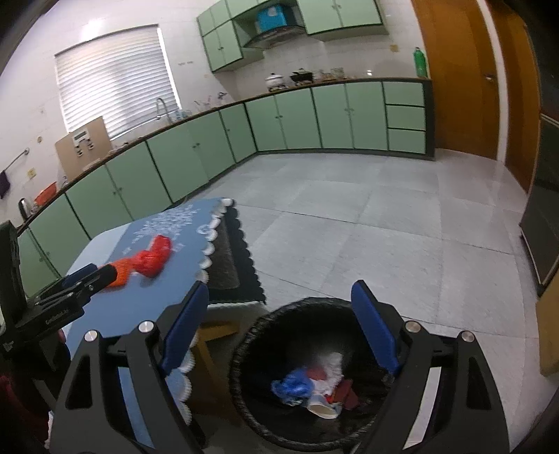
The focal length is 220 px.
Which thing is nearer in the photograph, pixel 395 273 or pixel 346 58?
pixel 395 273

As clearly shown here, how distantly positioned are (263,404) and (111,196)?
1.805m

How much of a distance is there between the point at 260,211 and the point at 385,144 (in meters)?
1.326

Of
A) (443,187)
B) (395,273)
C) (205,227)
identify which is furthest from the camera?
(443,187)

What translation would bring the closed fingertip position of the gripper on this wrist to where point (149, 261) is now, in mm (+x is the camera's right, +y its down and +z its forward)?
(-224, 18, 181)

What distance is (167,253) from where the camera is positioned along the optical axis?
354 millimetres

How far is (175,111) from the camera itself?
2071 mm

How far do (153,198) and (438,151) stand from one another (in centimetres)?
286.5

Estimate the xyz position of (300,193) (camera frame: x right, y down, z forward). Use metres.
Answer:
(0.141, -0.252, 1.523)

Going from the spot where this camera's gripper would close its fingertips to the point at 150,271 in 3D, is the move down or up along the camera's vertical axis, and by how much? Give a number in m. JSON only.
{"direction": "down", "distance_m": 0.036}

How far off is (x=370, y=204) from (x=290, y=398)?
111.6 centimetres

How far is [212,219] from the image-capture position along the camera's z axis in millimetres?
428

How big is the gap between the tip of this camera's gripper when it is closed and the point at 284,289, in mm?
778

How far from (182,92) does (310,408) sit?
3.004m

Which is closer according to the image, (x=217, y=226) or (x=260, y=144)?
(x=217, y=226)

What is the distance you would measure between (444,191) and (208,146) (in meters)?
2.167

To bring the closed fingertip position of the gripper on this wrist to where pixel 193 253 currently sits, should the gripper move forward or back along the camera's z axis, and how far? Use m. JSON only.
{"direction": "forward", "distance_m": 0.224}

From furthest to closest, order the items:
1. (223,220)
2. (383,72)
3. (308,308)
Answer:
(383,72), (223,220), (308,308)

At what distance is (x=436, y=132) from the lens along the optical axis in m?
1.675

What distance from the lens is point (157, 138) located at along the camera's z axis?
5.157 ft

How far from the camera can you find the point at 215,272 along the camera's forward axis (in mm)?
681

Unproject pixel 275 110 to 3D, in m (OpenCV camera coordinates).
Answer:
(-0.061, -1.325, 2.137)

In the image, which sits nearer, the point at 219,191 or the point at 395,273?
the point at 395,273

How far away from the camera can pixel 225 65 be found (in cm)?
213.3

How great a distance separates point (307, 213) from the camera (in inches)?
50.99

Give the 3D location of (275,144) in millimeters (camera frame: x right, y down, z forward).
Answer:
(-61, -1012, 2437)

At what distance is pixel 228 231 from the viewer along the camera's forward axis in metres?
0.605
